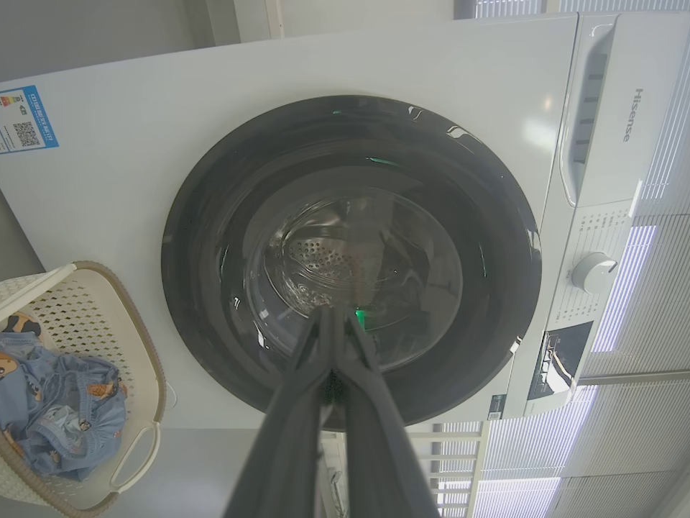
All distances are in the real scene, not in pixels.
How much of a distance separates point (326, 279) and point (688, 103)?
1.307 m

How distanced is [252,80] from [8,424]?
0.446 m

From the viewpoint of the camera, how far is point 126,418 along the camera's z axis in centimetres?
52.0

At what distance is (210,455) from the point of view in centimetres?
95.4

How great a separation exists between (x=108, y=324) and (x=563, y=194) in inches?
24.15

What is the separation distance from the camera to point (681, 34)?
31.0cm

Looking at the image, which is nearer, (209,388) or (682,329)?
(209,388)

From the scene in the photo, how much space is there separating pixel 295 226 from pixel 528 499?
8.196 ft

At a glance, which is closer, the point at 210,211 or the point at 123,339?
the point at 210,211

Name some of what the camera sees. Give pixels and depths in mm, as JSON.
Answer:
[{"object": "round control knob", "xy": [591, 271], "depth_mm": 429}]

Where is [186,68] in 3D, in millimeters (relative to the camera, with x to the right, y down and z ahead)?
(-157, -189, 341)

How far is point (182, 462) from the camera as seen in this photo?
81.2 cm

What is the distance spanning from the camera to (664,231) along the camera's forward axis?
1264 millimetres

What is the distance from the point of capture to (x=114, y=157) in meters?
0.391

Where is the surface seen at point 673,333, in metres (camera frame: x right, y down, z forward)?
(1.414, 0.322, 1.491)

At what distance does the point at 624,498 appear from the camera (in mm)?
2088

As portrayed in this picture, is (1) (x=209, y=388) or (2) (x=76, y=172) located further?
(1) (x=209, y=388)

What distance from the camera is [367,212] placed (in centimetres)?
44.9
